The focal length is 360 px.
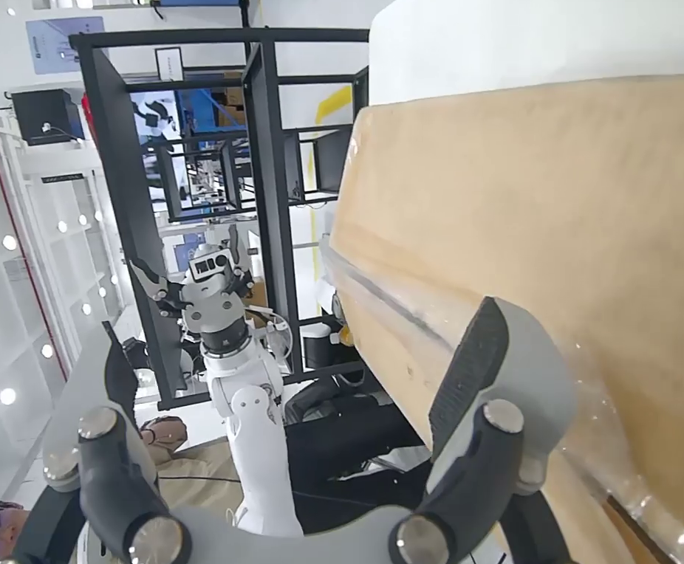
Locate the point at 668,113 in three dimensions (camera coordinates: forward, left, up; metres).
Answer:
(0.104, -0.094, 0.048)

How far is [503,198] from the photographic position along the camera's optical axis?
16.8cm

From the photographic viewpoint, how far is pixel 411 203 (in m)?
0.236

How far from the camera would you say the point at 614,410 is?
13.2 centimetres

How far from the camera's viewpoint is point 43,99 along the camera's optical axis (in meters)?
2.821

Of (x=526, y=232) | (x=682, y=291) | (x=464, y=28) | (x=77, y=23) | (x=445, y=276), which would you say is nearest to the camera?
(x=682, y=291)

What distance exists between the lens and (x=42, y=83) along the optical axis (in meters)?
2.738

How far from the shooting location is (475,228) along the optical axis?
0.614ft

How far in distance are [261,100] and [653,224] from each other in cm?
84.5

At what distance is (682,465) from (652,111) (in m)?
0.108

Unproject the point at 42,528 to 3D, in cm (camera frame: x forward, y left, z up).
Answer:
(6.2, 5.8, -4.8)

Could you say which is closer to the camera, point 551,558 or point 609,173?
point 551,558

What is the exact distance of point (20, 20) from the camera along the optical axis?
2.538m

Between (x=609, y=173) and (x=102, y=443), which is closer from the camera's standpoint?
(x=102, y=443)

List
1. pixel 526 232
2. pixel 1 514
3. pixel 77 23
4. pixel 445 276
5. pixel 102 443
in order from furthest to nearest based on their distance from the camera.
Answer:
pixel 77 23 → pixel 1 514 → pixel 445 276 → pixel 526 232 → pixel 102 443

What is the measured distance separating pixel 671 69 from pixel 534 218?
7.33 inches

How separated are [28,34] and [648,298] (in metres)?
4.203

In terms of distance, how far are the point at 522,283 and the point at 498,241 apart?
2.3 centimetres

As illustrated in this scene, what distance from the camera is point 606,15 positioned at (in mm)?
260

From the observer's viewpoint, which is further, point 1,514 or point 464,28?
point 1,514

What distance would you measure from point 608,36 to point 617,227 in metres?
0.236

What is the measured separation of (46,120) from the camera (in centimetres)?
287.9

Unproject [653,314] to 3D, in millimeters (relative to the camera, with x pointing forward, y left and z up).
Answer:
(118, -99, -11)
